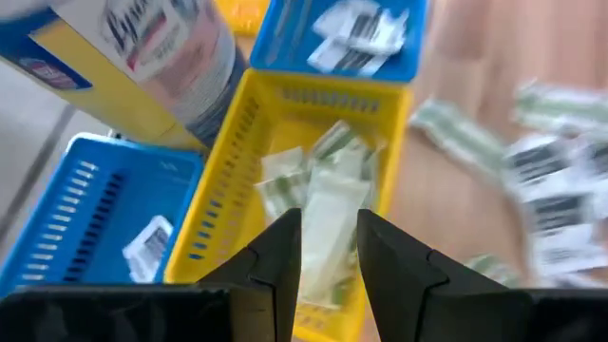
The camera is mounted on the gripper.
**What lateral correction lines the TCP up with the blue bin at x=123, y=181, in centimeters? Answer in JSON. Use signs: + is right.**
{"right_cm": -16.7}

**Please say distance from gripper finger tip until the yellow bin at x=288, y=105. I need it in centimeters. Answer in JSON.**
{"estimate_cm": 14.6}

**what's the forward distance to the blue bin at x=123, y=181 from the fingertips along the gripper's axis
I need it in centimeters. Answer in JSON.**
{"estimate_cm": 14.7}

